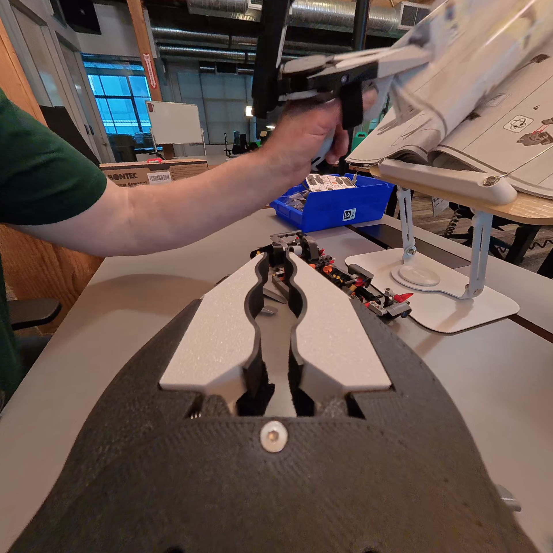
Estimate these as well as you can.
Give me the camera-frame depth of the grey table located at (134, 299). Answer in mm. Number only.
363

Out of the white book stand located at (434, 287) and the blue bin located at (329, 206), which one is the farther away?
blue bin

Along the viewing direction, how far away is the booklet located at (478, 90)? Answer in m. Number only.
0.241

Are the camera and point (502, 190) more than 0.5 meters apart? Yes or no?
No

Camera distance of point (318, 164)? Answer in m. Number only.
0.318

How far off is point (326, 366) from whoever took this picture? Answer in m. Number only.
0.068

